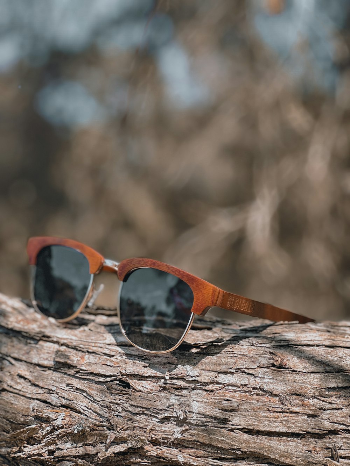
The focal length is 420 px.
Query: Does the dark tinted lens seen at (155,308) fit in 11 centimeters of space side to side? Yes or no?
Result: Yes
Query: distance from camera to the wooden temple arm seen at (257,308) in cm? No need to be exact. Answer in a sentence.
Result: The distance between the lens and the wooden temple arm seen at (257,308) is 21 centimeters.
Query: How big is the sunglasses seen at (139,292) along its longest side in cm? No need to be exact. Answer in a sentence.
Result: The overall length of the sunglasses seen at (139,292) works out to 16 centimeters.
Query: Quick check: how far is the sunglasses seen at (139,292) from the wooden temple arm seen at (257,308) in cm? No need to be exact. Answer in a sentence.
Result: The distance of the sunglasses seen at (139,292) from the wooden temple arm seen at (257,308) is about 6 centimeters.
